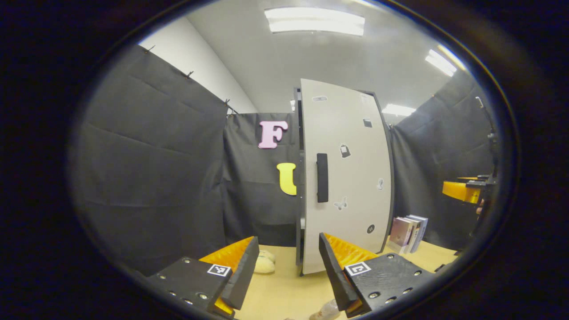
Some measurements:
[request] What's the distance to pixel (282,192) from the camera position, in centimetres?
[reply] It's about 118.4 centimetres away.
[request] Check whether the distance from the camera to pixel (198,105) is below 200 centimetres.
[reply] yes
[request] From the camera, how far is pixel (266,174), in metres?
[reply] Maybe 1.239 metres.
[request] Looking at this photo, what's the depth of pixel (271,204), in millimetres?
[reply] 1151 millimetres.
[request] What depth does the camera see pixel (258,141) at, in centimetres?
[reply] 135.3 centimetres.
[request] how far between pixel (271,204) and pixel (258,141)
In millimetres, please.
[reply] Best guess: 682 millimetres.
